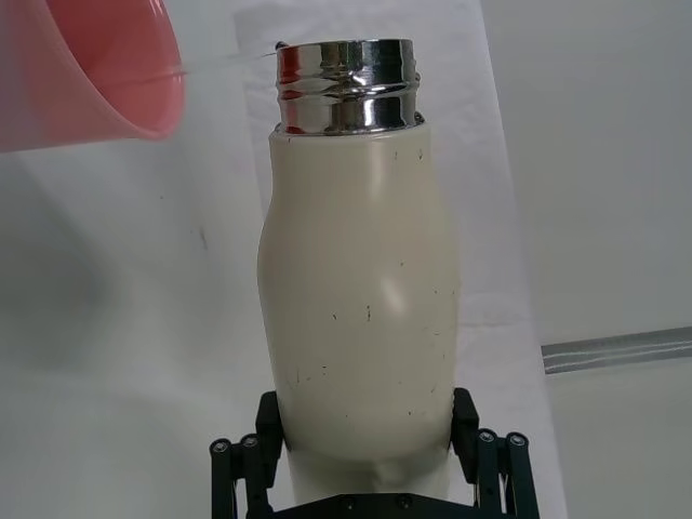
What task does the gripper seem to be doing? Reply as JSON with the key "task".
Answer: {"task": "gripping or handling an open bottle, possibly to pour from it"}
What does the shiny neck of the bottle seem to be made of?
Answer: It seems to be made of polished metal.
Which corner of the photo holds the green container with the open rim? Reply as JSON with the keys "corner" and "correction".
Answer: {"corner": "top left", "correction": "The container there is pink, not green."}
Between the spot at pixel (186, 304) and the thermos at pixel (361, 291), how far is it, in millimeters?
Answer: 210 mm
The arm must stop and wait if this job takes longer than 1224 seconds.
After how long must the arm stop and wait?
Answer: The arm must stop and wait if the job goes past 1224 seconds.
